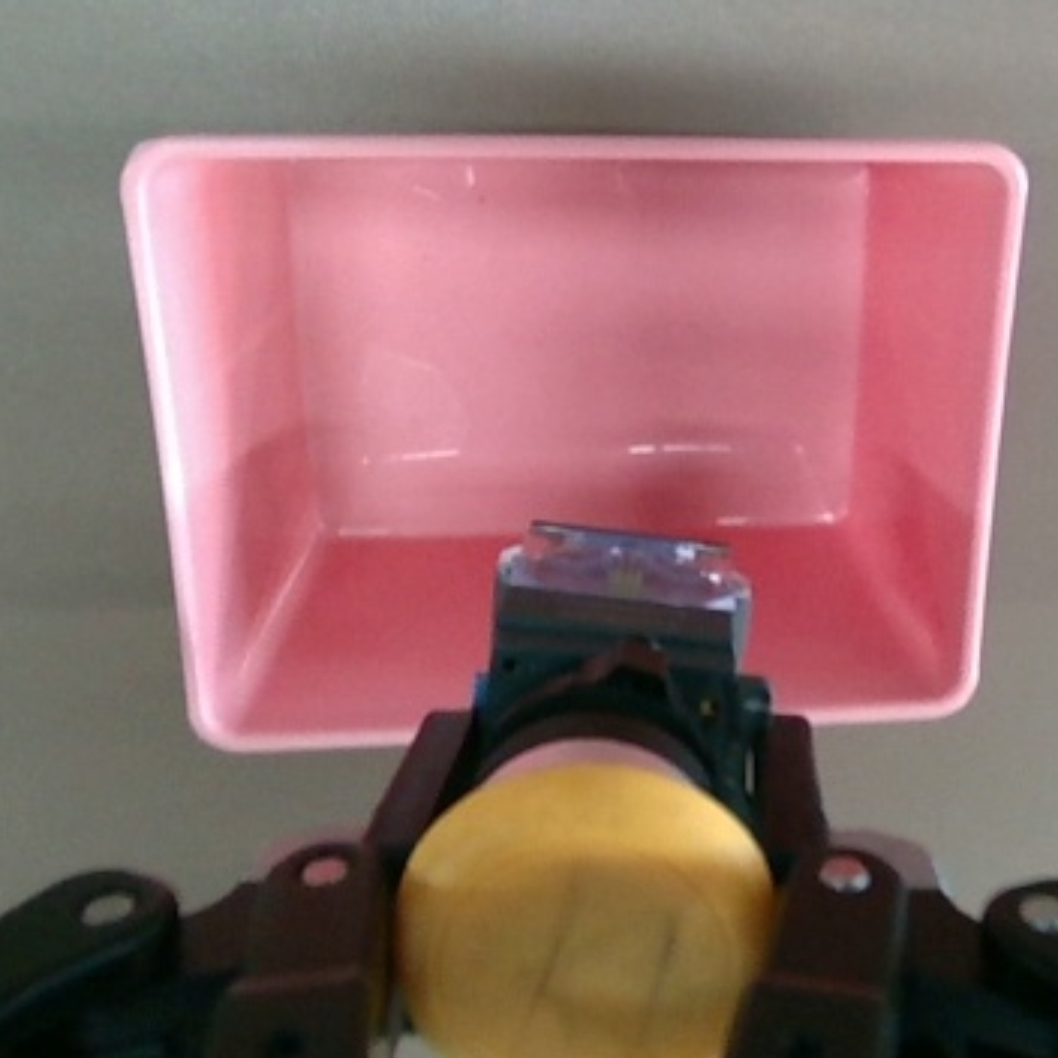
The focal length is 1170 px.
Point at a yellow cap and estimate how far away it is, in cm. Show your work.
Pixel: (587, 900)
Edge pixels: (398, 921), (767, 921)
Size in the image = 767 - 398 = 369 px
Physical size ~ 3.7 cm
Distance from the camera = focal length * physical size / size in the image = 1170 * 3.7 / 369 = 11.7 cm
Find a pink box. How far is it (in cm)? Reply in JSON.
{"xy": [422, 344], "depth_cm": 26.1}
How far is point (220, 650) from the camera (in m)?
0.209
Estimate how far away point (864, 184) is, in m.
0.264
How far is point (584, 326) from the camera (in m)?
0.265
